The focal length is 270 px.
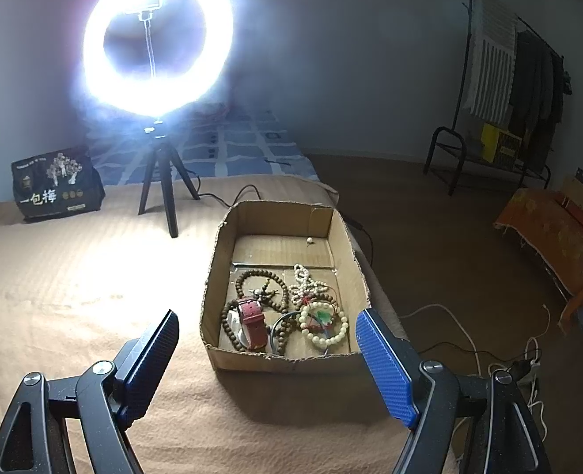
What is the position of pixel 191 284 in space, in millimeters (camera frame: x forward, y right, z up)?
(365, -142, -68)

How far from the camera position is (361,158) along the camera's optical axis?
1804mm

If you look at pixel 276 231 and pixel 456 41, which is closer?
pixel 276 231

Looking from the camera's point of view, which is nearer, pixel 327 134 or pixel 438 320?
pixel 438 320

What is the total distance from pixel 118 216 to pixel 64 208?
154 millimetres

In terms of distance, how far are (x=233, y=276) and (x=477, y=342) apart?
79.0cm

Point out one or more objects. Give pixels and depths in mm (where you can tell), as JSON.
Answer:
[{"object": "black printed bag", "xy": [54, 188], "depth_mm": 429}, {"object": "red strap watch", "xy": [252, 321], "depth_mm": 256}, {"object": "shallow cardboard box", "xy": [286, 363], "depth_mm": 229}, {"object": "cable", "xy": [222, 201]}, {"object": "tripod", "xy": [166, 184], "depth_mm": 436}, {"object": "white bead string", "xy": [304, 279]}]

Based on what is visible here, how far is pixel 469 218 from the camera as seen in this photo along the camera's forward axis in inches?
51.92

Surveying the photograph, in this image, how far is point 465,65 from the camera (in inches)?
45.41

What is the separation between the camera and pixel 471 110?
4.367ft

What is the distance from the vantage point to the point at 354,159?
5.841ft

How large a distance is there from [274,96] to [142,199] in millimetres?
1286

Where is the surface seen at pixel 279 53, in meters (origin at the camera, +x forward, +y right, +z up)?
(1.338, -0.045, 1.080)

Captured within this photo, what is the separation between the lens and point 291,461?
193 mm

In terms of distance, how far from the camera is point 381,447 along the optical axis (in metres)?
0.206

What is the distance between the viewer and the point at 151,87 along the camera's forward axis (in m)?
0.349

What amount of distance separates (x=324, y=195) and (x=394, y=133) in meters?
1.448
